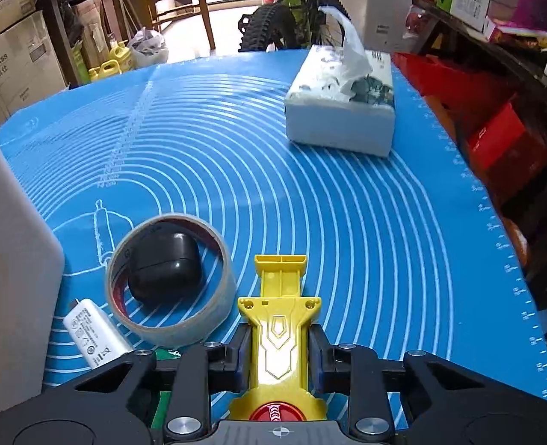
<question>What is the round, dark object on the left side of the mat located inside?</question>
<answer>Inside the roll of tape.</answer>
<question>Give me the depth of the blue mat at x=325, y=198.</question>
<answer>Around 23.0 centimetres</answer>
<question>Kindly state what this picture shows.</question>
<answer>The picture shows a gripper positioned at a yellow, bottle-shaped object above a blue mat with white markings, on which several other items are placed.</answer>
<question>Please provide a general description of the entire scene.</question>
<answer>A blue surface printed with white curved lines fills most of the view, with the dark jaws of a gripper at the bottom edge around a yellow, bottle-shaped object. A roll of tape encircling a dark object lies to the left, and a white tissue box stands toward the back. Various household items are visible in the background beyond the surface.</answer>
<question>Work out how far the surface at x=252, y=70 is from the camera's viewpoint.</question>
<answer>Around 38.0 centimetres</answer>
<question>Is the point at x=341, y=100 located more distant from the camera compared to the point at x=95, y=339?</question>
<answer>Yes</answer>
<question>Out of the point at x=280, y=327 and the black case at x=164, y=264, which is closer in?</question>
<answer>The point at x=280, y=327</answer>
